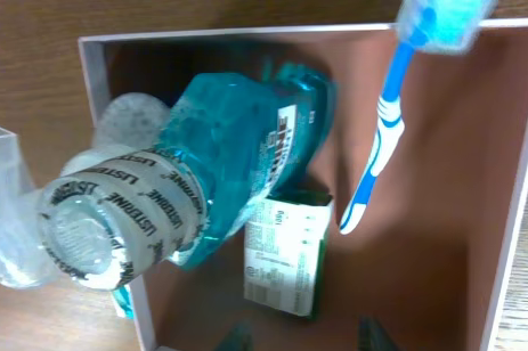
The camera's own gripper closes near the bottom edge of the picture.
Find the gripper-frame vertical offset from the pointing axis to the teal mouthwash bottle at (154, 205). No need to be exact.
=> up: 31 mm
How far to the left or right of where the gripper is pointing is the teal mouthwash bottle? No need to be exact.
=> left: 36 mm
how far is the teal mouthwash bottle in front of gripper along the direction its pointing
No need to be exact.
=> roughly 14 mm
